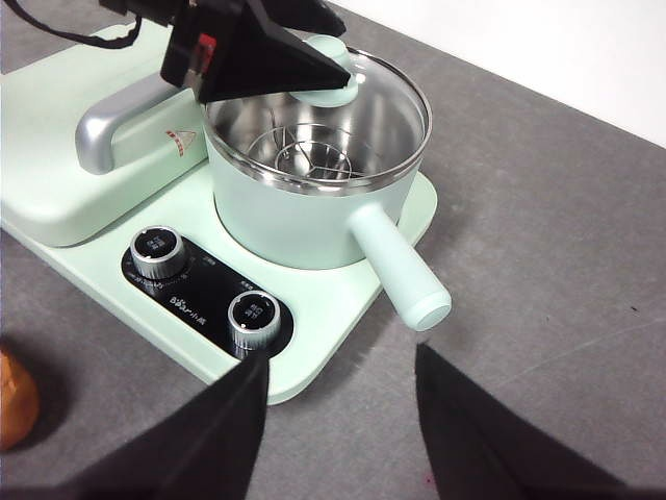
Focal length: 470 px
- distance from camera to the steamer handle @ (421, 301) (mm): 267
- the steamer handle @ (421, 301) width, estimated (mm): 28
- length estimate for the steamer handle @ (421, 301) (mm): 87
